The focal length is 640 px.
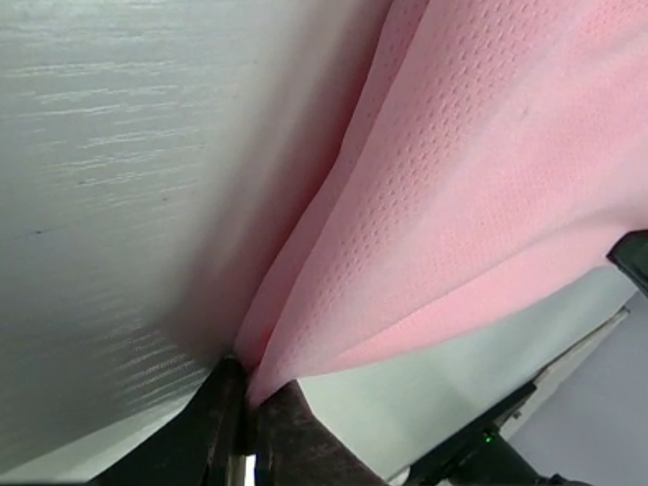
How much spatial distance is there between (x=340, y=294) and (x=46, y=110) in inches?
2.39

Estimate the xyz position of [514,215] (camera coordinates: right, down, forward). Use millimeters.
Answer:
(46, -6, 159)

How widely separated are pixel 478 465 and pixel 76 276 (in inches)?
20.27

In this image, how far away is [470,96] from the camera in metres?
0.100

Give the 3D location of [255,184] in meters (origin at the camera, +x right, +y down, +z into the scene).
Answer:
(-0.011, -0.009, 0.106)

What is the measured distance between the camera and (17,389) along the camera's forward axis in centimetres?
9.9

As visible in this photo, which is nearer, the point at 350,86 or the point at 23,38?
the point at 23,38

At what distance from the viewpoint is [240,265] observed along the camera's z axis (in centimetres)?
12.0

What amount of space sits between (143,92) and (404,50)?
0.132 feet

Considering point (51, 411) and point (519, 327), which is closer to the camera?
point (51, 411)

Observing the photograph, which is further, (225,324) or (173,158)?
(225,324)

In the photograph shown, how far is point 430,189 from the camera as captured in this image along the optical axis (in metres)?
0.109

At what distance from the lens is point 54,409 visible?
110 mm

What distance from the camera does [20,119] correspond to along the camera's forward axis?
0.224ft

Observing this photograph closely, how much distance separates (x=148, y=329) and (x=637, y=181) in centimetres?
17.5

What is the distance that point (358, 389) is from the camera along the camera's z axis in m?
0.236

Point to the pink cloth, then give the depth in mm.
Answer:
[524, 137], 137 mm

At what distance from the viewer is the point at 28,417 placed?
0.106 m
